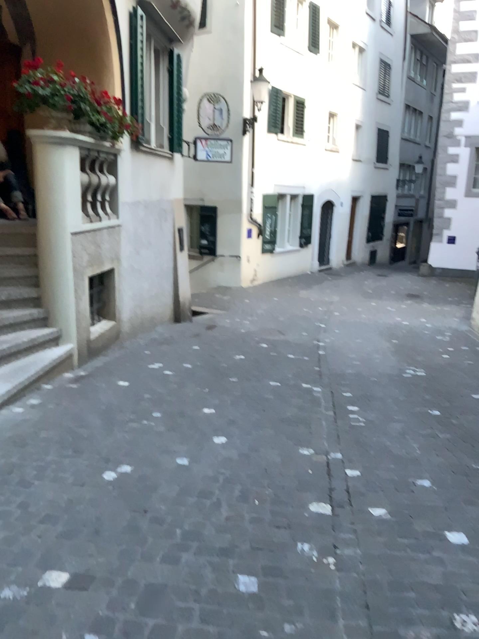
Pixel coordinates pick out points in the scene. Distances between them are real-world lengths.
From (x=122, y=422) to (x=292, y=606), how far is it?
2175mm

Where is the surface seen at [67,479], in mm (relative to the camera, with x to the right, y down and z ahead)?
(-927, 903, 2891)

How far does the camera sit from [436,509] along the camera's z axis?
283 centimetres

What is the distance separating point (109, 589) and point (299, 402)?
2967mm

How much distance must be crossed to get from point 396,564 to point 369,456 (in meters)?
1.28

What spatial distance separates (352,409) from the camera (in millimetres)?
4602

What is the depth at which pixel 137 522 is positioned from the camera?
98.7 inches

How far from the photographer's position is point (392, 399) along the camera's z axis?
4902mm

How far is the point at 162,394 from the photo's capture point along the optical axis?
4.64m

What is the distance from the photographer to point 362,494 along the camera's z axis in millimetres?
2986

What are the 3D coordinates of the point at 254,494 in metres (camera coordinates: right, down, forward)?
(0.09, 0.99, 2.91)

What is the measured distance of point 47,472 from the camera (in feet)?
9.74

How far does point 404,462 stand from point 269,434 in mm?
951

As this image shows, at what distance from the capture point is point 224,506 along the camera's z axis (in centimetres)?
274

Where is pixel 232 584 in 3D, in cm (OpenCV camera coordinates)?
(-3, 107, 210)

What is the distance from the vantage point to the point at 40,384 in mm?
4652

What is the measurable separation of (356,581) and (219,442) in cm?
161
